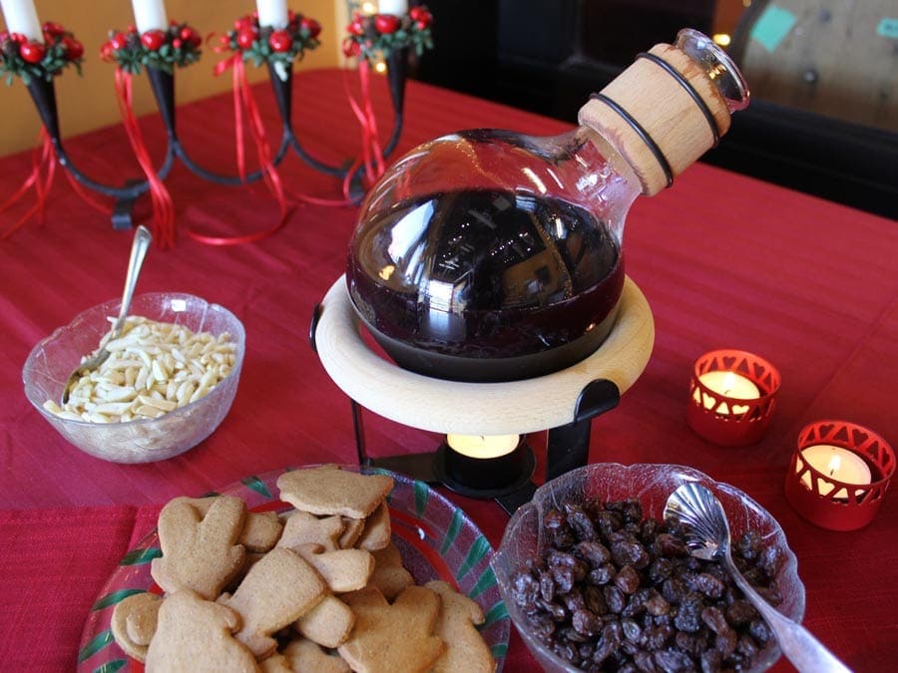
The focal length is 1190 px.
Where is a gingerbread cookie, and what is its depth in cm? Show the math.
Pixel: (334, 491)
Edge pixels: (277, 487), (388, 493)
Apparent span = √((388 - 277)² + (493 - 487)²) = 111 px
Actual span ≈ 5.8 cm
Distance = focal length × actual span / apparent span = 1190 × 5.8 / 111 = 62.2 cm
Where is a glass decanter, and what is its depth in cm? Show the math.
Pixel: (529, 223)
Edge pixels: (376, 340), (732, 65)
Apparent span = √((732 - 376)² + (340 - 65)²) = 450 px
Actual span ≈ 22.8 cm
Distance = focal length × actual span / apparent span = 1190 × 22.8 / 450 = 60.3 cm
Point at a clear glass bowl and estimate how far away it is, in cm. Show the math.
Pixel: (146, 432)
Edge pixels: (26, 394), (241, 364)
Apparent span = √((241 - 26)² + (394 - 364)²) = 217 px
Actual span ≈ 13.4 cm
Distance = focal length × actual span / apparent span = 1190 × 13.4 / 217 = 73.5 cm
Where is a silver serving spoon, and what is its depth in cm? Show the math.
Pixel: (126, 306)
Edge pixels: (64, 402), (148, 230)
Apparent span = √((148 - 64)² + (402 - 230)²) = 191 px
Actual span ≈ 12.5 cm
Distance = focal length × actual span / apparent span = 1190 × 12.5 / 191 = 77.9 cm
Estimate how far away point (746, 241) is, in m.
0.935
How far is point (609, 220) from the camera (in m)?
0.629
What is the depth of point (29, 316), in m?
0.859
